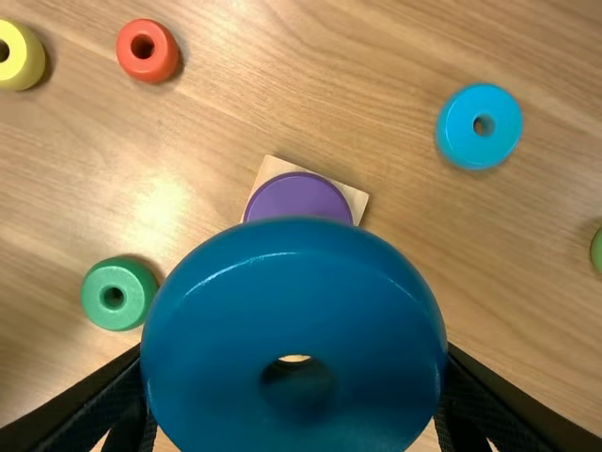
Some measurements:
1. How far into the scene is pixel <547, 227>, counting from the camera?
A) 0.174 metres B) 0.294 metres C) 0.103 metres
B
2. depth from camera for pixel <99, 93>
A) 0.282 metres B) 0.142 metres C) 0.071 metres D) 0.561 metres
A
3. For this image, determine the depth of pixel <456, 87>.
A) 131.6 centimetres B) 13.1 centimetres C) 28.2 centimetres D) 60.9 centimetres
C
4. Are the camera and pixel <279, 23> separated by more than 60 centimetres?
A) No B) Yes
A
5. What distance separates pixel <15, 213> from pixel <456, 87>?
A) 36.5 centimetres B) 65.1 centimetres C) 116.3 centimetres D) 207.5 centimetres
A
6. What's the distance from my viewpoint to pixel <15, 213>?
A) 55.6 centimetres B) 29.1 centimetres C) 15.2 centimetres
B
